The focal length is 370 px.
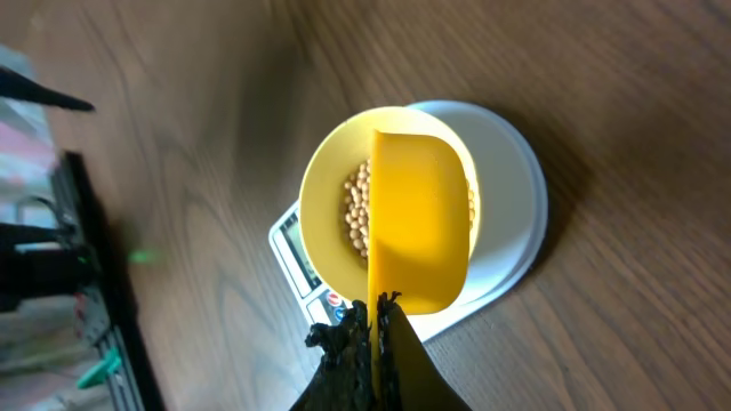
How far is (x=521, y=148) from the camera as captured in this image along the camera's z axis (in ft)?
0.741

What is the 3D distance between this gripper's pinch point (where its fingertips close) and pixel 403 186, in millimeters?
46

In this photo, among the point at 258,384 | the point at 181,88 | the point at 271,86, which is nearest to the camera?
the point at 258,384

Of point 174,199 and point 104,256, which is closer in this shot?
point 174,199

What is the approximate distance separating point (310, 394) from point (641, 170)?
0.806 ft

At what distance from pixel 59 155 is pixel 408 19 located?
22.82 inches

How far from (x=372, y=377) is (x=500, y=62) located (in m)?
0.263

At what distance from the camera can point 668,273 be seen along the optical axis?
0.696 ft

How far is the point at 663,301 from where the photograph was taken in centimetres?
21.2

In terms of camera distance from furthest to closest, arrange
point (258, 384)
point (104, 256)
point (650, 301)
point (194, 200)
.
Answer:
point (104, 256) > point (194, 200) > point (258, 384) > point (650, 301)

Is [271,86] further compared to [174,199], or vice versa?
[174,199]

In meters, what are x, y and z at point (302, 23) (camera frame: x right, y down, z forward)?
(-0.060, -0.180, 0.368)

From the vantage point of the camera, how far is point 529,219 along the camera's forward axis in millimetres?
217

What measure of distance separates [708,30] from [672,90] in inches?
1.46

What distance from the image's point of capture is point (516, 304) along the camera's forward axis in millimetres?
250

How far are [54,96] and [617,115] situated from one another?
1.231 ft

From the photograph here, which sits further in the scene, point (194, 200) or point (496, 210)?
point (194, 200)

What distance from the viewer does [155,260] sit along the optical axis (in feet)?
1.487

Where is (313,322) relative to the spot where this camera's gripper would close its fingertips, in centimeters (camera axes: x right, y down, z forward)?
(-4.1, 6.6, 21.8)

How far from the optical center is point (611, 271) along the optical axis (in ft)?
0.741

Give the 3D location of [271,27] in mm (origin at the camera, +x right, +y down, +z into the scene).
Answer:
(-96, -185, 388)

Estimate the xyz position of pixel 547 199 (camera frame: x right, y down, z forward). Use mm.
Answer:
(124, -3, 246)

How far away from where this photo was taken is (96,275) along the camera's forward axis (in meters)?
0.476

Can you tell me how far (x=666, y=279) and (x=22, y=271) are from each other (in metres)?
0.618

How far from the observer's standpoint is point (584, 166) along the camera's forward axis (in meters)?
0.238

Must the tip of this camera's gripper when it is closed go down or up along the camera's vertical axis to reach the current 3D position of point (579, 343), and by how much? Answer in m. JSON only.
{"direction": "down", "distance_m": 0.053}

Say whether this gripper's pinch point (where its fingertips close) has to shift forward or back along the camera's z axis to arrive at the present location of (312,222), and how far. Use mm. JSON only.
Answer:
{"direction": "forward", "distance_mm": 152}
